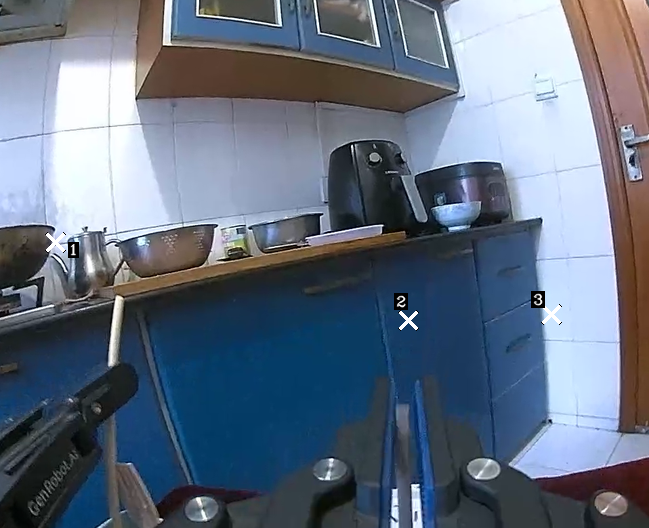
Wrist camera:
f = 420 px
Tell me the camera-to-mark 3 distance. 130.3 cm
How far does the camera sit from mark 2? 90.8 cm
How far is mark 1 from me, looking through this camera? 90.8 cm
